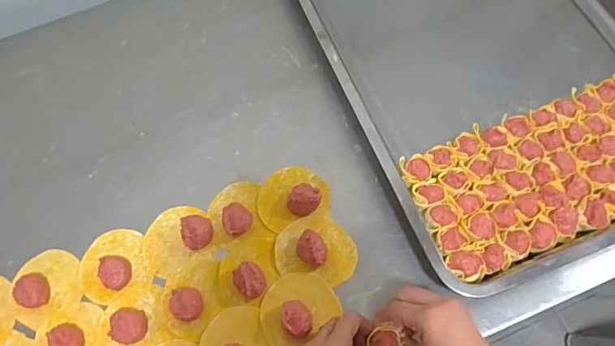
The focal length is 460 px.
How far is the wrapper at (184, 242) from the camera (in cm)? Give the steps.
Edge pixels: (146, 254), (213, 226)
Physical size ≈ 8.0 cm
Size in pixels = √((213 − 146)² + (254 − 226)²) = 73 px
Depth = focal length × physical size / size in pixels = 460 × 8.0 / 73 = 50.4 cm
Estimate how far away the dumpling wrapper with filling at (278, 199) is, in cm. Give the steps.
Edge pixels: (257, 211), (326, 183)
Physical size ≈ 8.4 cm
Size in pixels = √((326 − 257)² + (211 − 183)²) = 74 px
Depth = focal length × physical size / size in pixels = 460 × 8.4 / 74 = 52.2 cm
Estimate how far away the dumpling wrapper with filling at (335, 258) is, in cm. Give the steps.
Edge pixels: (274, 252), (357, 252)
Physical size ≈ 9.0 cm
Size in pixels = 357 − 274 = 83 px
Depth = focal length × physical size / size in pixels = 460 × 9.0 / 83 = 49.9 cm
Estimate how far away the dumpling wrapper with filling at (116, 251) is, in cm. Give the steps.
Edge pixels: (109, 231), (109, 305)
Physical size ≈ 8.0 cm
Size in pixels = 305 − 231 = 74 px
Depth = focal length × physical size / size in pixels = 460 × 8.0 / 74 = 49.7 cm
